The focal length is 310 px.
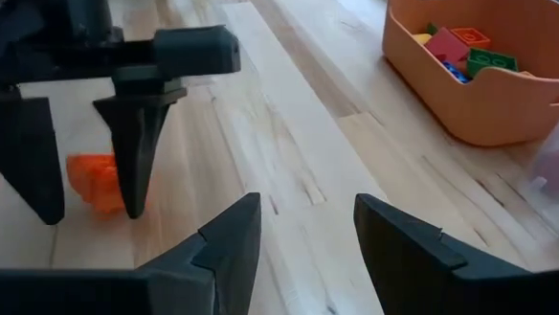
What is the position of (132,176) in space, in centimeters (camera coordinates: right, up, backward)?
(-7.9, -1.0, -16.8)

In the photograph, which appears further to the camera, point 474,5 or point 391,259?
point 474,5

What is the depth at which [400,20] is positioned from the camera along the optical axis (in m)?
0.352

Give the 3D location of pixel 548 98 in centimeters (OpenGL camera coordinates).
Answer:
(18.5, 4.1, -21.0)

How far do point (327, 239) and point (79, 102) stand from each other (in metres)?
0.250

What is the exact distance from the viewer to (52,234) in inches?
7.72

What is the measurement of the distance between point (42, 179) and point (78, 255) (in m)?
0.051

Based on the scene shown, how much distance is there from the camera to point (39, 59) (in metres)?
0.147

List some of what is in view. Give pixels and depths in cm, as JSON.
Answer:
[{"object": "orange-red block", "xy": [94, 183], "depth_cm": 18.6}]

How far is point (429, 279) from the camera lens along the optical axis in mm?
64

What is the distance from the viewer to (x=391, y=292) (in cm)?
8.1

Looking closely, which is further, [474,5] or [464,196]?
[474,5]

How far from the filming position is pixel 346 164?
24.7cm

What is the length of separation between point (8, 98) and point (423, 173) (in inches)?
10.59

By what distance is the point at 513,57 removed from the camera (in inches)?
12.97

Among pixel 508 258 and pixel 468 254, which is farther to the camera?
pixel 508 258

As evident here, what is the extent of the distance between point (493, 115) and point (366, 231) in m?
0.199

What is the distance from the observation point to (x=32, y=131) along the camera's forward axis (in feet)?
0.554
